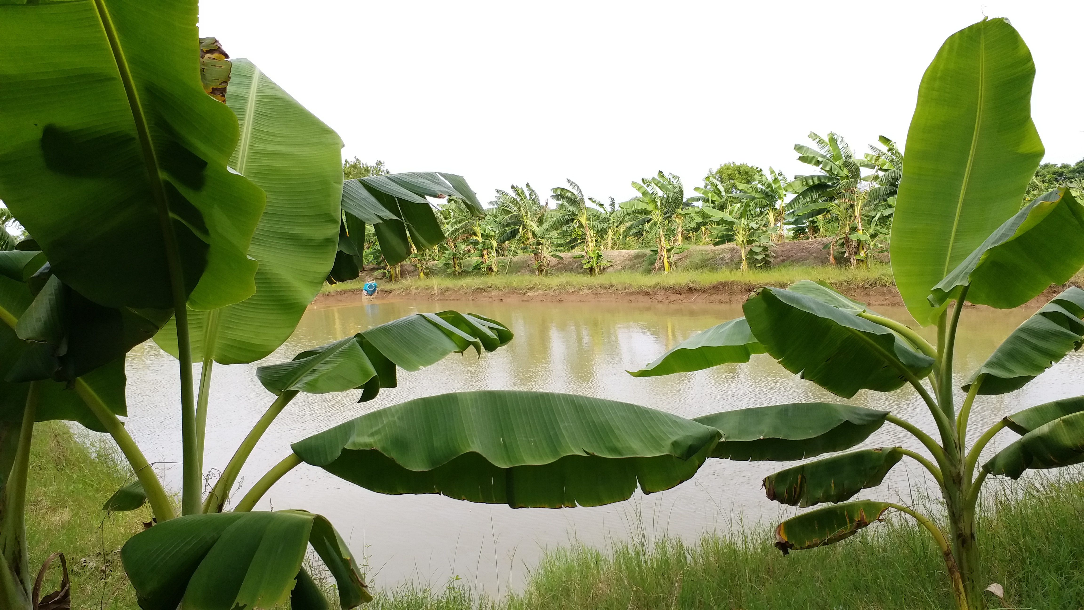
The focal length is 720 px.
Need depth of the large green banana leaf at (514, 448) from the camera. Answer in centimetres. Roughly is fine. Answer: 221cm
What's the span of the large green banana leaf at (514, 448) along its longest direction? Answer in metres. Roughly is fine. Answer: 1.30m
